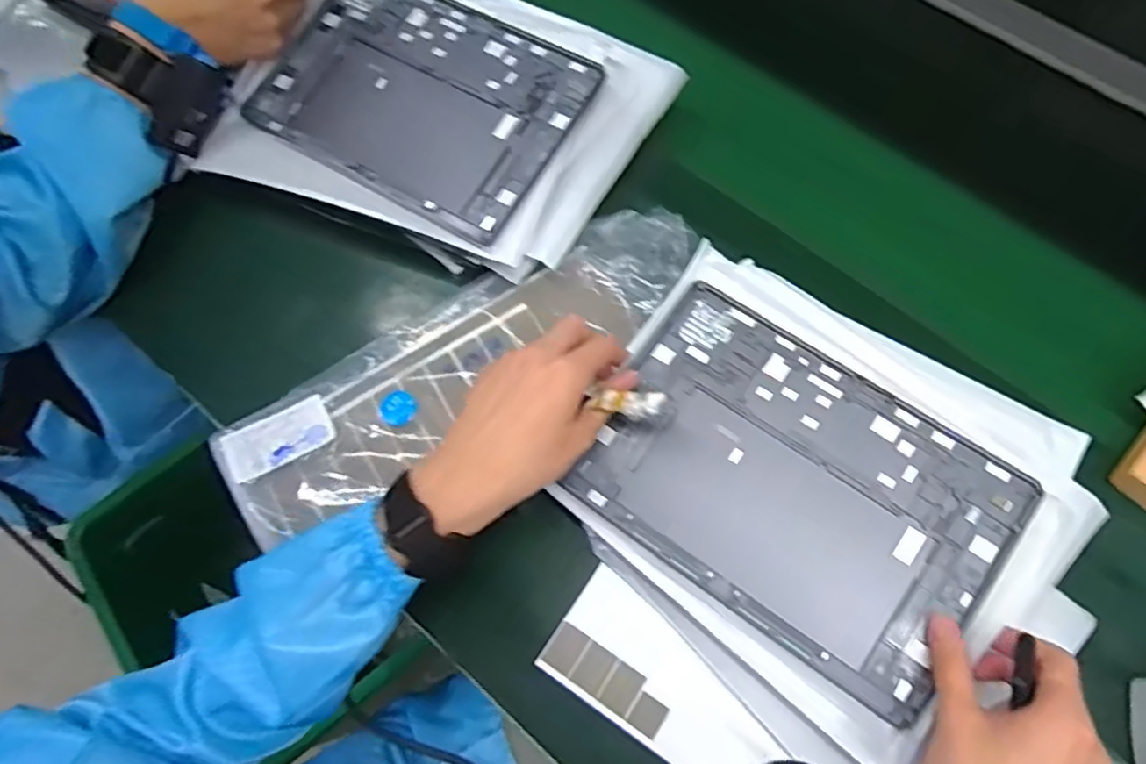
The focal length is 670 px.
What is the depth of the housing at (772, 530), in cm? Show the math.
Edges: (642, 357), (993, 581)
Actual size ≈ 26.2 cm
Apparent size = √((993 − 642)² + (581 − 357)²) = 416 px
Distance = focal length × actual size / apparent size = 670 × 26.2 / 416 = 42.2 cm
